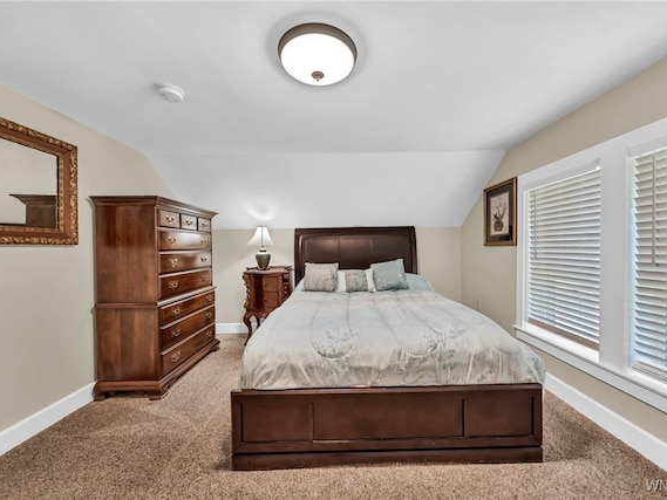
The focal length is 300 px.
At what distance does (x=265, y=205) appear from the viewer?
4014 mm

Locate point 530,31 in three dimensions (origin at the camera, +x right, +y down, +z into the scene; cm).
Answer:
(92, -102, 137)

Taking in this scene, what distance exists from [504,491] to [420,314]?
42.8 inches

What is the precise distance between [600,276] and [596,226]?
362 mm

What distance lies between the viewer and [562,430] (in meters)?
1.93

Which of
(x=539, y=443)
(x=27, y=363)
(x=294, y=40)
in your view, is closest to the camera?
(x=294, y=40)

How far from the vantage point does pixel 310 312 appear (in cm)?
243

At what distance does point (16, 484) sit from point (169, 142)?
8.73 feet

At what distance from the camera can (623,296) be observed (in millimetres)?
1840

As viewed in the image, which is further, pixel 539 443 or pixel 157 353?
pixel 157 353

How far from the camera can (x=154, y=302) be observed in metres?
2.53

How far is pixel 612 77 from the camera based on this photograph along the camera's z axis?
1773 mm

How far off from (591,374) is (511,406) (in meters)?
0.87

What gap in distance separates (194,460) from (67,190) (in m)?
2.13

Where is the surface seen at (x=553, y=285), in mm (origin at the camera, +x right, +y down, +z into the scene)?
(1901, 302, 2523)

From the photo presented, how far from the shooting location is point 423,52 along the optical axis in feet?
5.04

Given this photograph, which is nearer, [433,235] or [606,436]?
[606,436]

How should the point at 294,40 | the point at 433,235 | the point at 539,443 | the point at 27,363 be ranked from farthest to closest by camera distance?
the point at 433,235 → the point at 27,363 → the point at 539,443 → the point at 294,40

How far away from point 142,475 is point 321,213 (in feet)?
10.2

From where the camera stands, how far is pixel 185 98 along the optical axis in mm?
2077

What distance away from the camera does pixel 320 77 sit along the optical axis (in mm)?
1673

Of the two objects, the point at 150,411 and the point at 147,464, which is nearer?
the point at 147,464

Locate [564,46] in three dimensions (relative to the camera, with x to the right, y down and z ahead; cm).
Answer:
(116, -103, 147)
